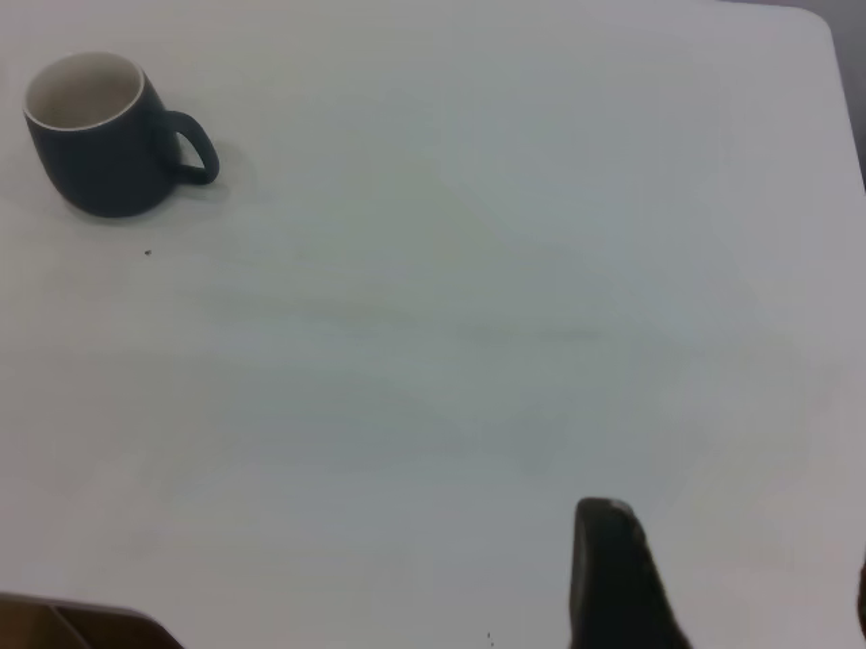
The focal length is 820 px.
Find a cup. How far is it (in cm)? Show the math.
Position in the image: (103, 131)
Edge pixels: (43, 161), (164, 108)
Size in the image = sqrt((164 - 43)**2 + (161 - 108)**2) = 132 px
Physical size ~ 8.8 cm
Depth = focal length * physical size / size in the image = 820 * 8.8 / 132 = 54.7 cm
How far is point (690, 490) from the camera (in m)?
0.488
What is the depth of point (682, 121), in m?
0.656
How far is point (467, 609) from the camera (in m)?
0.452
